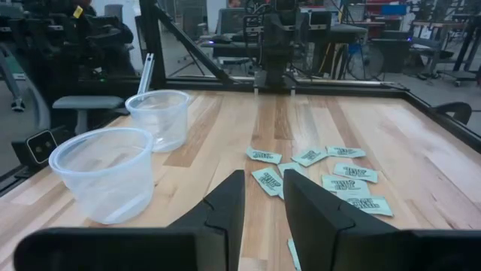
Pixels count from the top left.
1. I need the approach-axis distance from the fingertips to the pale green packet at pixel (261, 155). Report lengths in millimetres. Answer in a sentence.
The approach depth from the fingertips to the pale green packet at pixel (261, 155) is about 285 mm.
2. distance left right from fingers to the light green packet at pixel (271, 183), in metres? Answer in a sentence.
To line the gripper up with the light green packet at pixel (271, 183), it needs to move 0.033 m to the right.
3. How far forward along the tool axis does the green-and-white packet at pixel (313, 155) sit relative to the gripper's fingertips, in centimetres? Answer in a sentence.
Along where the gripper points, the separation between its tips and the green-and-white packet at pixel (313, 155) is 28.4 cm.
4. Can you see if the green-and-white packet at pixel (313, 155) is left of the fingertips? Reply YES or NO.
NO.
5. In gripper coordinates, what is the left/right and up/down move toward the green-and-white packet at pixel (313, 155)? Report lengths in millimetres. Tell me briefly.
Shift 112 mm to the right and 121 mm down.
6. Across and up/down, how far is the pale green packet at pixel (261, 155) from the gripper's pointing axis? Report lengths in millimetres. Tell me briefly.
You'd move 23 mm to the right and 122 mm down.
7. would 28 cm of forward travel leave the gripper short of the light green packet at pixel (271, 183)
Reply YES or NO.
NO.
